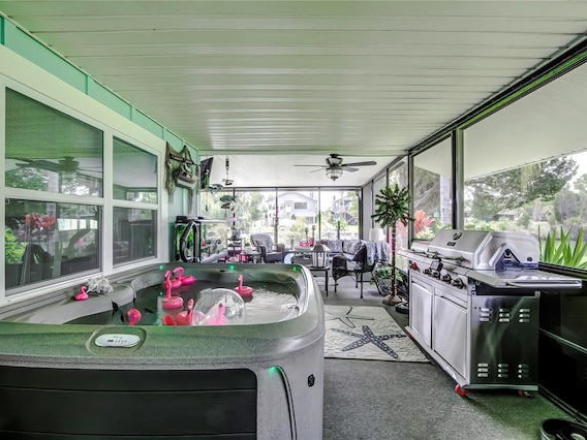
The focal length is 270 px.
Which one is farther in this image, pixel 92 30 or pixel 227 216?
pixel 227 216

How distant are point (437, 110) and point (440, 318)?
7.28 feet

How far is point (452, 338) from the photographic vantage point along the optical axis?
2.39m

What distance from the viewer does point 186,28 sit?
1.71 metres

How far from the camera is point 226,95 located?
2.63 meters

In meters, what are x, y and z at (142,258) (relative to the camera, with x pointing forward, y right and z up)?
(3.29, -1.86, -0.48)

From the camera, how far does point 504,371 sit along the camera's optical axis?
2.15m

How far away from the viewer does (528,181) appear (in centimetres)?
264

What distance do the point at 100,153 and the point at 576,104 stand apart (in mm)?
4187

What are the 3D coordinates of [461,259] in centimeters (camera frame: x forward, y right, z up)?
(236, 149, -35)

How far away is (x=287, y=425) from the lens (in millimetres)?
1144

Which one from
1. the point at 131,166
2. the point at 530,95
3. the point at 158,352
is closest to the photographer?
the point at 158,352

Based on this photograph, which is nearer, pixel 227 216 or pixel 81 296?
pixel 81 296

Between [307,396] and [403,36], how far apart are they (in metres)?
2.21

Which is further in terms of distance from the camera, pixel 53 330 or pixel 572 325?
pixel 572 325

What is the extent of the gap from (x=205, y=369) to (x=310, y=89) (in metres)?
2.37

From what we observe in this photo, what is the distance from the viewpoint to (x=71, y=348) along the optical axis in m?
1.12

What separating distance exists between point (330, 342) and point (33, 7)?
3.68 m

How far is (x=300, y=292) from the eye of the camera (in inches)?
103

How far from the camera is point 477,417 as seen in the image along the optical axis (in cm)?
194

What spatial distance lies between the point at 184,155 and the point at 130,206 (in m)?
1.34

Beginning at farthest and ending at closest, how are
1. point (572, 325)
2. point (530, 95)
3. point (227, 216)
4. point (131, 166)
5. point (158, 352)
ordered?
point (227, 216), point (131, 166), point (530, 95), point (572, 325), point (158, 352)

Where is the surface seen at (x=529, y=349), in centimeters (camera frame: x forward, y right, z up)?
(214, 191, -105)
